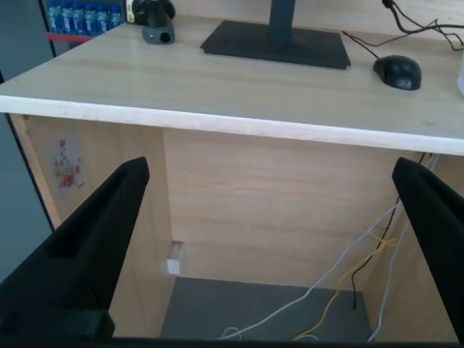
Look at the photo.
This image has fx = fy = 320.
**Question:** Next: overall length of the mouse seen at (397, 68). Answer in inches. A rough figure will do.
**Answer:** around 3 inches

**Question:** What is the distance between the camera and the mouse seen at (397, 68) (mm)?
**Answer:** The depth is 415 millimeters.

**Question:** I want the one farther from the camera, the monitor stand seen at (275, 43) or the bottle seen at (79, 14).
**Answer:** The bottle is further.

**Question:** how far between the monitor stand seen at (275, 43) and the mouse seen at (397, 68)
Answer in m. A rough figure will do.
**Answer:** It's about 0.19 meters.

